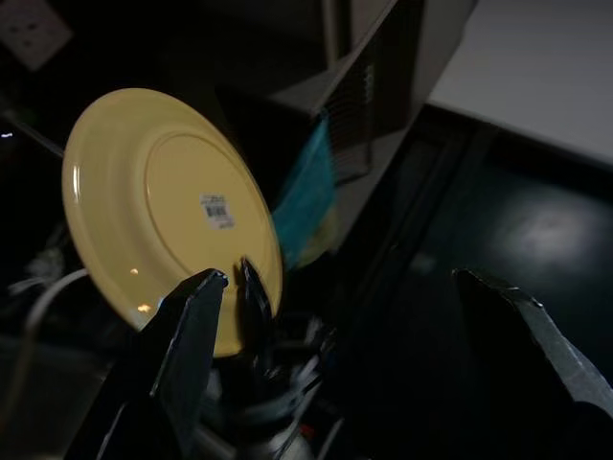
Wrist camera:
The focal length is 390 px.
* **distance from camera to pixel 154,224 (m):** 0.254
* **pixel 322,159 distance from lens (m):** 0.706
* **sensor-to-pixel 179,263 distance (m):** 0.258
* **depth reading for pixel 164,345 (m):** 0.075
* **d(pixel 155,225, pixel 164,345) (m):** 0.195
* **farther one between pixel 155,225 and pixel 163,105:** pixel 163,105
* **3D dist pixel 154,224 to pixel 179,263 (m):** 0.030
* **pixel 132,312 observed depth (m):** 0.208
